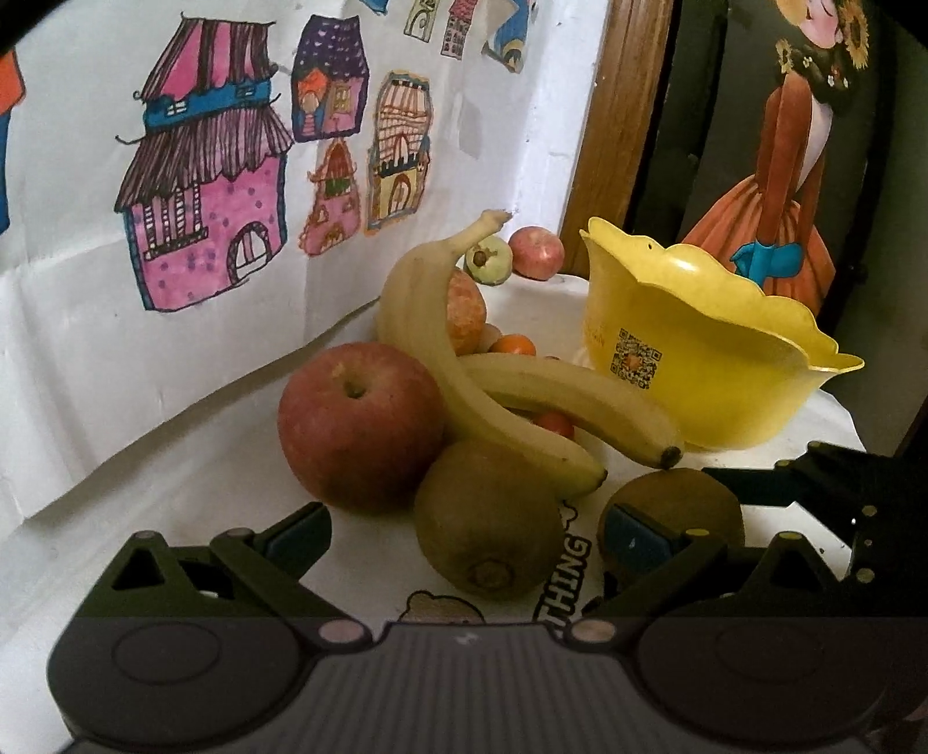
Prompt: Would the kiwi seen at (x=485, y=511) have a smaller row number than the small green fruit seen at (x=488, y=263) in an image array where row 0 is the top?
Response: No.

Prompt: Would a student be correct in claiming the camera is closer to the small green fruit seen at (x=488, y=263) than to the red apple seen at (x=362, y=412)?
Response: No.

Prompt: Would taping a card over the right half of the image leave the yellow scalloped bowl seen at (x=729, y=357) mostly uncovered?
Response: No.

